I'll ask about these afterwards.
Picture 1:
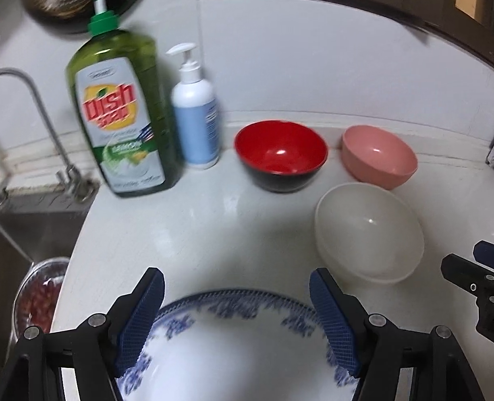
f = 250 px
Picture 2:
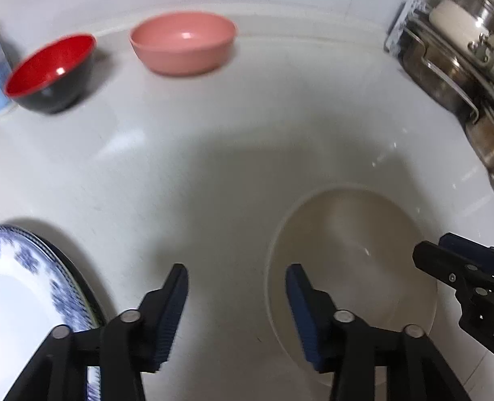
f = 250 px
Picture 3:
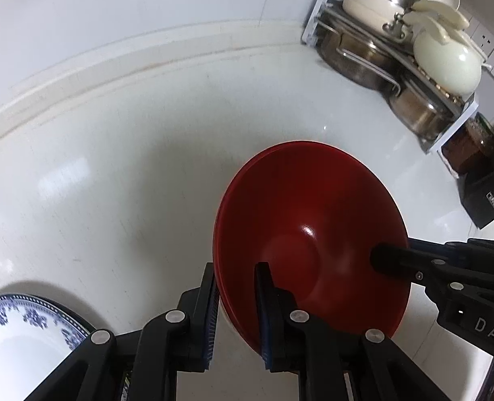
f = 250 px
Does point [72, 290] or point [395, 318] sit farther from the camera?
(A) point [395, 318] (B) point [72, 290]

B

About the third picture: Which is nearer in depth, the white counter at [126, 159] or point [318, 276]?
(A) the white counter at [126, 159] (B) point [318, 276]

B

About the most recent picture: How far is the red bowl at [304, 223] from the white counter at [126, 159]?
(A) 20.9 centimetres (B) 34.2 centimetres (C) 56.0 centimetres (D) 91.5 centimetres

A

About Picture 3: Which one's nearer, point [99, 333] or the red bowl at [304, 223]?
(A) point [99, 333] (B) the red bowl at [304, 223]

A

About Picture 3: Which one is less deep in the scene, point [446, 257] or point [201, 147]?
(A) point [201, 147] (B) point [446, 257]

B

